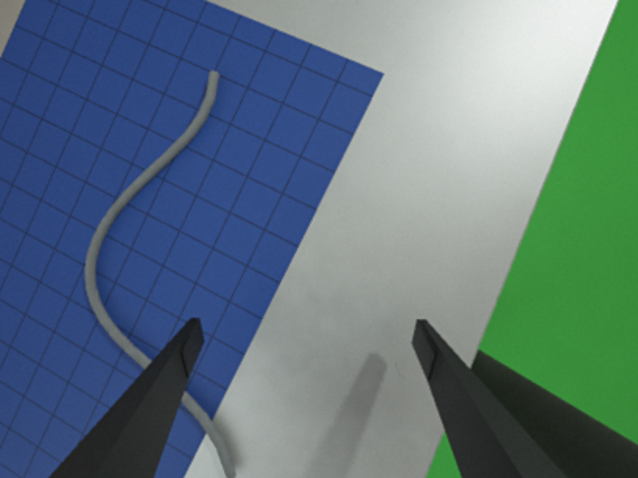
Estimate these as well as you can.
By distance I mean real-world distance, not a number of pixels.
Measure how far the spot at (5, 66) and the spot at (439, 270) are from each other. A rough figure will do.
=> 31 cm.
Hey, which is nearer the camera, the spot at (613, 165) or the spot at (17, 309)?
=> The spot at (17, 309).
Range to the spot at (369, 358)? A rough figure will do.
=> 17 cm.
Tell me if the spot at (439, 270) is nearer to the camera than 10 cm.
=> No.
How much greater is the camera distance to the spot at (494, 351) than to the spot at (5, 66)? A rough figure will do.
=> 78 cm.
Give me the direct distance from the spot at (494, 351) to the spot at (613, 165). A rough figure will do.
=> 66 cm.
Quick one: depth of the spot at (469, 125)? A rough figure will do.
=> 18 cm.
